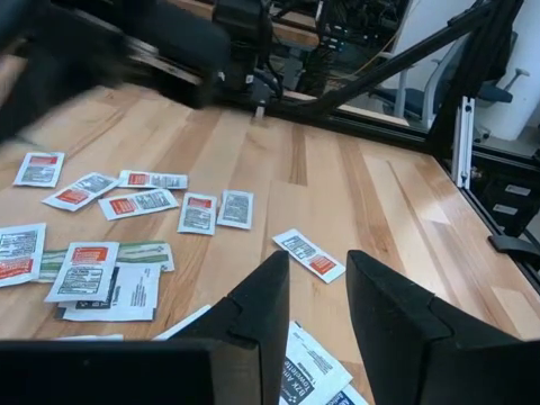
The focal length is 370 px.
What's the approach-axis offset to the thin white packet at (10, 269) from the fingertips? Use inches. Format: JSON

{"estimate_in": 4.2}

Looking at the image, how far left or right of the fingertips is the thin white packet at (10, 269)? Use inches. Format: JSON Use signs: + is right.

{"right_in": -7.4}

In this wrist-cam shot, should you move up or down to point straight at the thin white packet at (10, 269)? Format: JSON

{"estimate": "down"}

